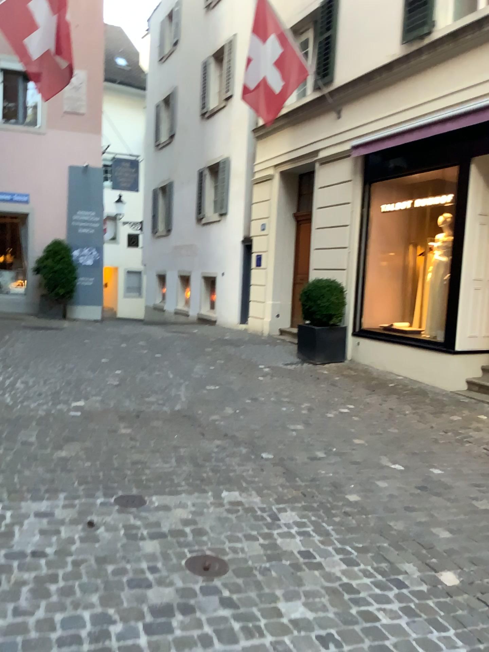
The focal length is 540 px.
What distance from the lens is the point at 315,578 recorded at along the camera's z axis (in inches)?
100

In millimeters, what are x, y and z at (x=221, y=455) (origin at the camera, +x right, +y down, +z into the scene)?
(-168, 1048, 4137)

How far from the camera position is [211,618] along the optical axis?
2.15 metres

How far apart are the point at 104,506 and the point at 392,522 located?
1.71 metres

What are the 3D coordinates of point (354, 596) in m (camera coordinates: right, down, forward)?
(0.50, 1.25, 2.44)

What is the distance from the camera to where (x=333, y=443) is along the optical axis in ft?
15.6

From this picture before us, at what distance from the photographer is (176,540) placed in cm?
275

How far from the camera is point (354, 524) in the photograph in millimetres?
3186

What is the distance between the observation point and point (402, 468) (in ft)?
14.1

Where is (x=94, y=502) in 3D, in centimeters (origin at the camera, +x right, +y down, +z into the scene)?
(-85, 104, 308)

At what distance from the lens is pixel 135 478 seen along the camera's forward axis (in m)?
3.48

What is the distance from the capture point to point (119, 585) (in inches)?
90.3

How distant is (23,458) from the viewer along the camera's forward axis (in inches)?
141

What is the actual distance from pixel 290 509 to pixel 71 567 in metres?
1.38
